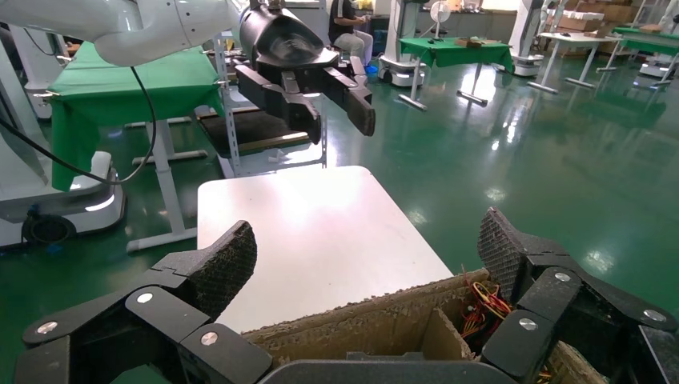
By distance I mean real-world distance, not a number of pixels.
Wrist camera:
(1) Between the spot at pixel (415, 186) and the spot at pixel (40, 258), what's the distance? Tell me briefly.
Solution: Around 2.09 m, point to point.
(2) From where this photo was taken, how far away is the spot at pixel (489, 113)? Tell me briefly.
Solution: Close to 3.62 m.
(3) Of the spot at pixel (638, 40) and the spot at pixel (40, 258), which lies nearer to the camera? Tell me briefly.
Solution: The spot at pixel (40, 258), it seems.
